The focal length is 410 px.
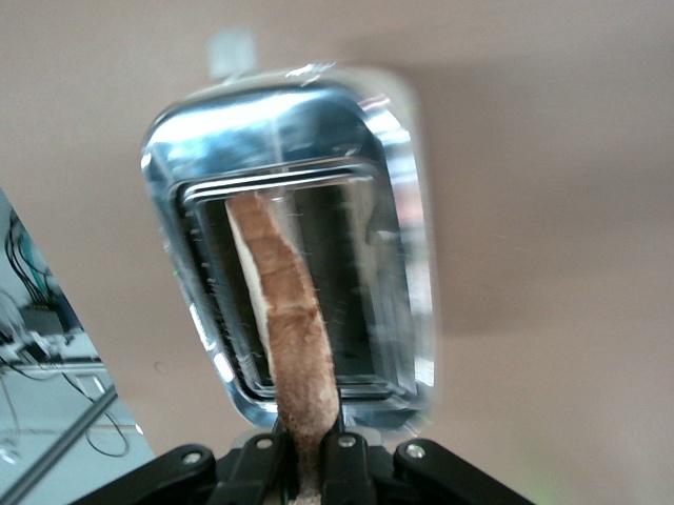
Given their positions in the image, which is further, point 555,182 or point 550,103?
point 555,182

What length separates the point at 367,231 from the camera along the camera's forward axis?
8.52 inches

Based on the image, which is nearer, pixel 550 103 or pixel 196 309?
pixel 196 309

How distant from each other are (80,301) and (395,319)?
47.1 centimetres

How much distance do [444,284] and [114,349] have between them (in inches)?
17.82

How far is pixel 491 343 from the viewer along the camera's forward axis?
0.45m

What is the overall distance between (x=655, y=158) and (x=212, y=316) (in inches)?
14.79

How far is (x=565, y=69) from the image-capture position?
0.32m

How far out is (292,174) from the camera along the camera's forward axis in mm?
207

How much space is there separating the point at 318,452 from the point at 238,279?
0.15 m

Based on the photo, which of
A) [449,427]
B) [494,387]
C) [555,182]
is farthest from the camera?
[449,427]

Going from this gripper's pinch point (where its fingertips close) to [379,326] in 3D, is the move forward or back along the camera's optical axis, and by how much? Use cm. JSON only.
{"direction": "forward", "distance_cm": 8.1}

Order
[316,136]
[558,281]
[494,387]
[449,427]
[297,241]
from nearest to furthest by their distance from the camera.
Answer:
1. [316,136]
2. [297,241]
3. [558,281]
4. [494,387]
5. [449,427]

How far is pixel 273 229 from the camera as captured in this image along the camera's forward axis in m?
0.17

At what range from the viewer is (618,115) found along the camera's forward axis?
331 millimetres

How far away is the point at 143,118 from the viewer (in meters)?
0.40

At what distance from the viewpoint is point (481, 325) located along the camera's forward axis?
44.2cm

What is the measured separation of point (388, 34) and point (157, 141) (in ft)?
0.72

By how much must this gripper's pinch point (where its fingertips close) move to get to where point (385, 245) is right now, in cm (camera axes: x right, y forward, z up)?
(3.5, 5.3, 6.8)

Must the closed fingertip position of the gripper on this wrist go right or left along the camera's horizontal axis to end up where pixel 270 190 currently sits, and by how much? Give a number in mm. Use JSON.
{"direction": "left", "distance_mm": 27}

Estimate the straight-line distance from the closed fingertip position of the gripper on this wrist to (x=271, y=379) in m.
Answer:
0.12

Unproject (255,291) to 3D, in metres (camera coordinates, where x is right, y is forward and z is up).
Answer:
(-0.034, 0.162, -0.014)

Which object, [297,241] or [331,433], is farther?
[297,241]

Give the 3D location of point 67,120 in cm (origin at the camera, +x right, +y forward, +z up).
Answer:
(-28.2, 41.8, 14.2)

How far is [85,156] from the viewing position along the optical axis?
43.3 centimetres

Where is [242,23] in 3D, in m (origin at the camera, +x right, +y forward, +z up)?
(-0.085, 0.351, 0.203)

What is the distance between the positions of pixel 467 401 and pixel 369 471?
436mm
